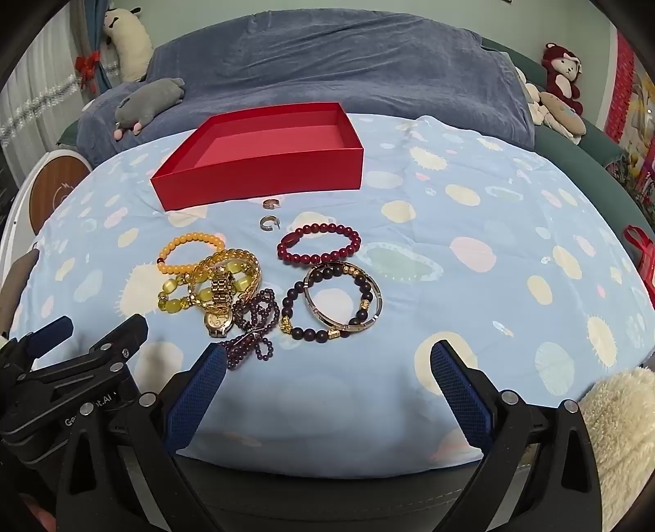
Q1. Tell me if the surface at (367, 100) is nearer to the camera than 60 cm. Return JSON.
A1. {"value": false}

Q2. What's the depth to the surface at (177, 350) in cm? Return JSON.
A2. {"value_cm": 15.5}

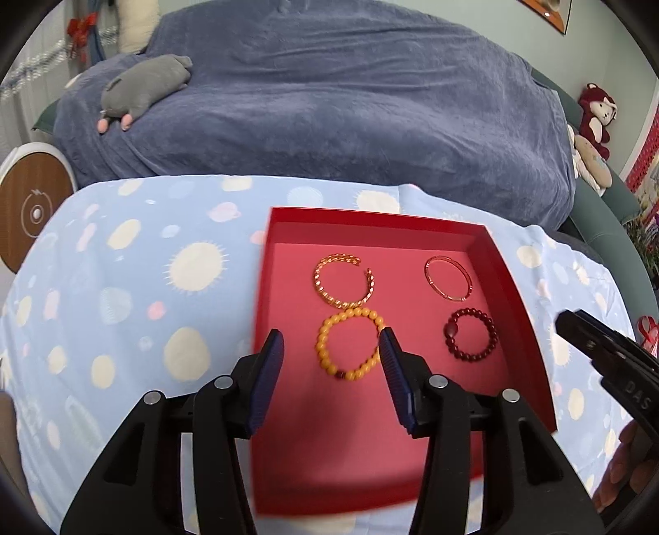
Q3. Tell me if the surface at (476, 177) is nearer to the camera than 38 cm. Return JSON.
A3. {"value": false}

Q4. What's the depth to the surface at (212, 210) in cm? Return JSON.
A4. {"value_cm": 28.6}

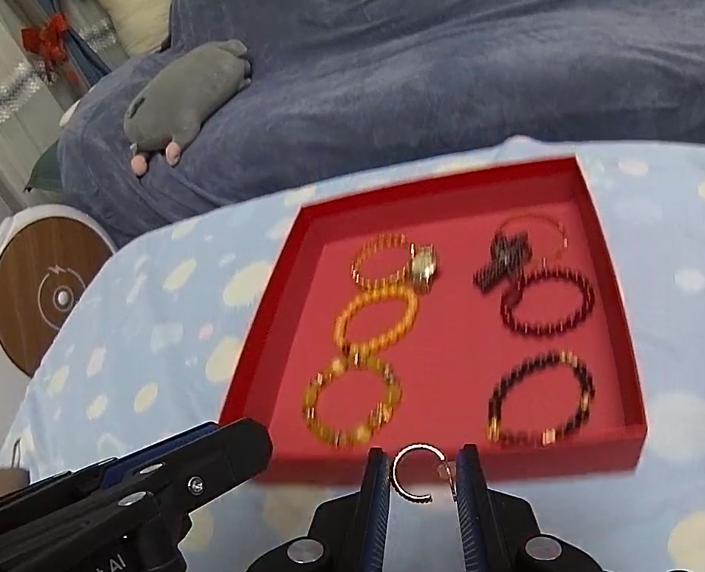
Q5. Tell me if the surface at (98, 146) is nearer to the camera than 200 cm. Return JSON.
A5. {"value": true}

Q6. What's the depth to the surface at (656, 93) in cm? Return JSON.
A6. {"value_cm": 65.3}

